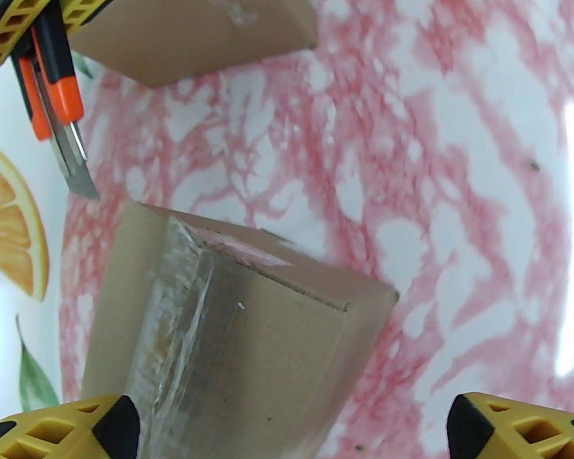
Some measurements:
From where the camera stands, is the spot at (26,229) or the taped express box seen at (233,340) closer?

the taped express box seen at (233,340)

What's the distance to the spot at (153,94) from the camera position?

43.5 centimetres

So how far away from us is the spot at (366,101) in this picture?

31.3 centimetres

